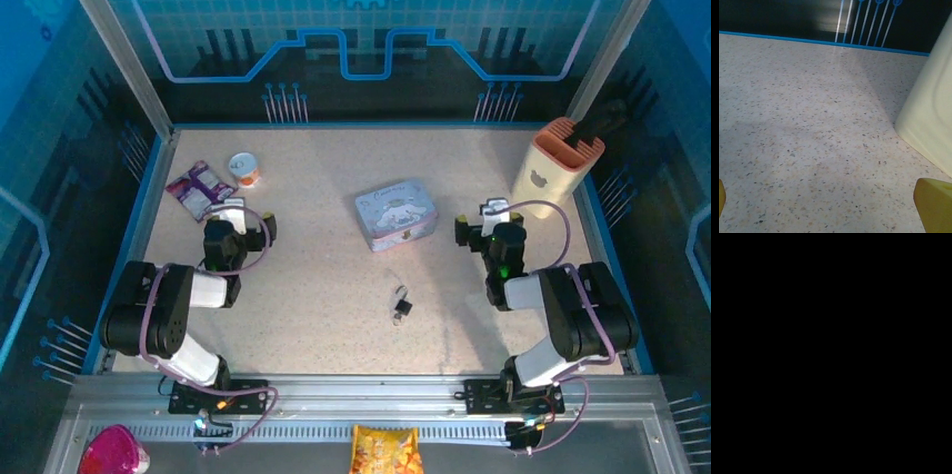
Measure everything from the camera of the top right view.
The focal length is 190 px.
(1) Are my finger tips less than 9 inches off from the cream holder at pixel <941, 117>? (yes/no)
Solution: Yes.
